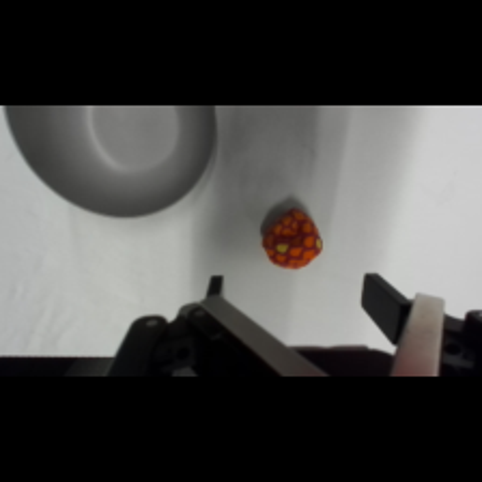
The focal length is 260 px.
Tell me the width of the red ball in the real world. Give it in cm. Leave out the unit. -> 5.9
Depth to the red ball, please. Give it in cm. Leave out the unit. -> 27.1
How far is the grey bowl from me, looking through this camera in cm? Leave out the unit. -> 28.5
